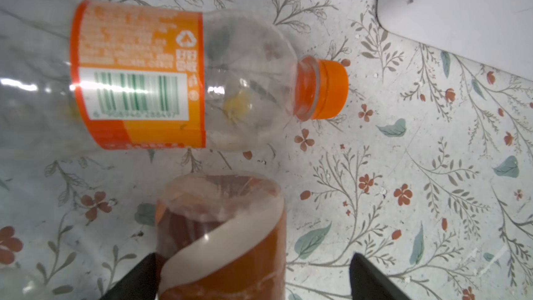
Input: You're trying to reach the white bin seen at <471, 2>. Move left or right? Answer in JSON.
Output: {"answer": "right"}
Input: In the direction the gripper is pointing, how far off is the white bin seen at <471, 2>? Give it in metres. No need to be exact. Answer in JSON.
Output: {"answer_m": 0.09}
